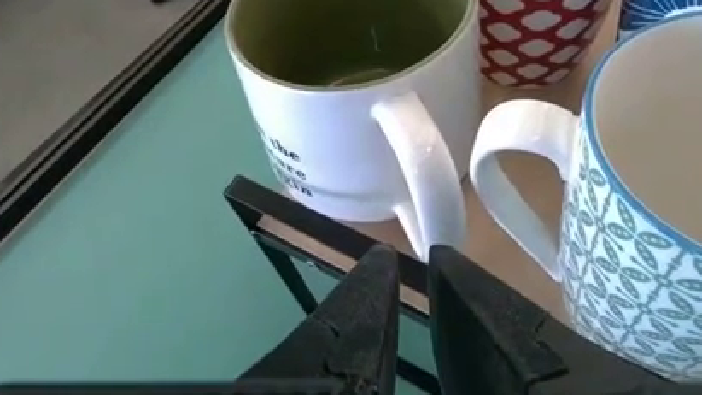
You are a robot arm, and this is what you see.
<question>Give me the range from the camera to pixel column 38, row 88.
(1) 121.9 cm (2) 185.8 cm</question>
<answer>2</answer>
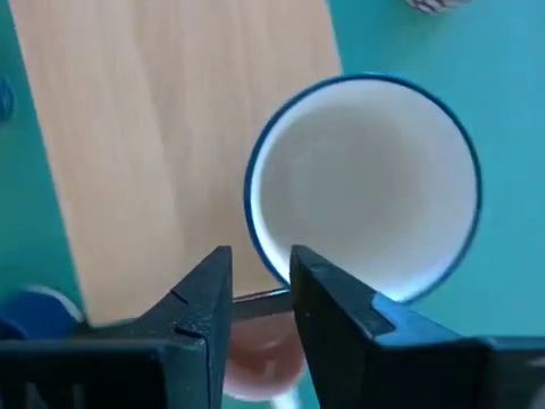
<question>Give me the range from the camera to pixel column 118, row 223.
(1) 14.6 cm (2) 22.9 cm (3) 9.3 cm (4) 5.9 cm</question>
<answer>2</answer>
